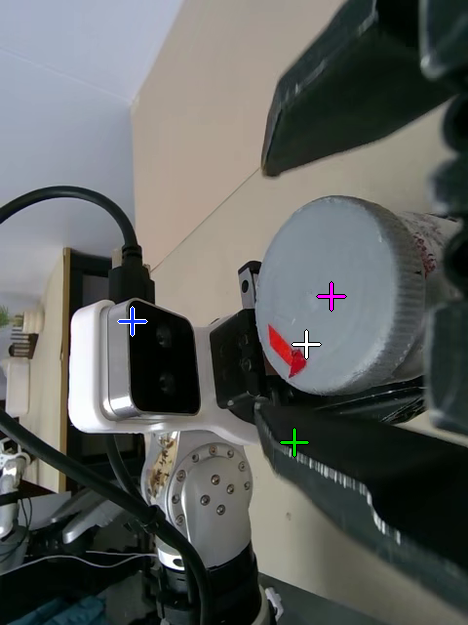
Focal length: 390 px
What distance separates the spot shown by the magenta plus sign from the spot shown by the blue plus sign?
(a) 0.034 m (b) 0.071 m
(b)
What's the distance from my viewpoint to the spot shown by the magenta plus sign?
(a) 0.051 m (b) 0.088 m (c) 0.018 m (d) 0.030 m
(b)
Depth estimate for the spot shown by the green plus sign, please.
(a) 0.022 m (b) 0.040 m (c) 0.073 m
(c)
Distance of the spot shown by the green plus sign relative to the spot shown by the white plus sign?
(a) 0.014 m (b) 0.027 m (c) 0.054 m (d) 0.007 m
(b)
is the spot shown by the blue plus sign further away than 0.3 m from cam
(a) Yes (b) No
(b)
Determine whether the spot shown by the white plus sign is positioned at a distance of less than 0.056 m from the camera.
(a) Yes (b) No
(b)
